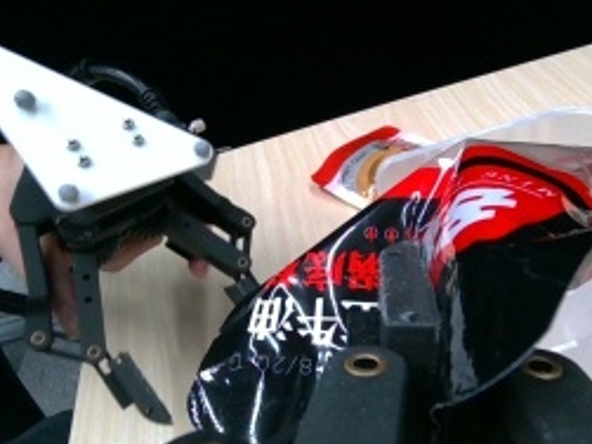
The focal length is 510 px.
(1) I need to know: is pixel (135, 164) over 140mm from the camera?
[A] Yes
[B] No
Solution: A
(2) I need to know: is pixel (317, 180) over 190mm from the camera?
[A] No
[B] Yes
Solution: B
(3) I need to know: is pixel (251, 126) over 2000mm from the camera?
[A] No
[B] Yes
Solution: A
